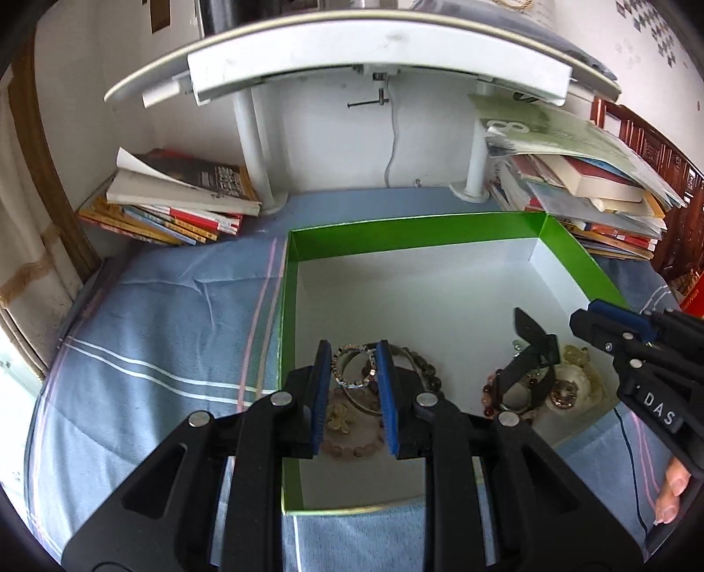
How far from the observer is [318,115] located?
36.9cm

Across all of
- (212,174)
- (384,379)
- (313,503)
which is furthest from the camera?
(212,174)

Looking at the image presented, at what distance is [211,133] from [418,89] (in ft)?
1.136

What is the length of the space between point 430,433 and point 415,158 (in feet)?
1.493

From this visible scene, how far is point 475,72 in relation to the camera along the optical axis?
110mm

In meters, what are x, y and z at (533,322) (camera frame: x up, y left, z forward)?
(-0.023, -0.097, 0.119)

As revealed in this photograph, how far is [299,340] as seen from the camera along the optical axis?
0.699 feet

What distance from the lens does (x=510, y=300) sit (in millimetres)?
240

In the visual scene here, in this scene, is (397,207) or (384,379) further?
(397,207)

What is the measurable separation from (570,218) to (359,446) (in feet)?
1.021

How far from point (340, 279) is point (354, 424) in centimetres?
13.5

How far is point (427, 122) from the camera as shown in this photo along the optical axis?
0.383 metres

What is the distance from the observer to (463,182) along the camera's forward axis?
0.433m

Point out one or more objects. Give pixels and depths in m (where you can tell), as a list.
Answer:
- pink bead bracelet (351, 451)
- curved white shelf (352, 53): 0.106 m
- black watch (533, 352): 0.128 m

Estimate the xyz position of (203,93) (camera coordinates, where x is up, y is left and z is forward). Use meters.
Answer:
(0.114, 0.091, 0.118)

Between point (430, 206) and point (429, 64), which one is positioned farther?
point (430, 206)

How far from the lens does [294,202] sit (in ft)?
1.384

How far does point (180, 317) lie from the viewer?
0.251 meters
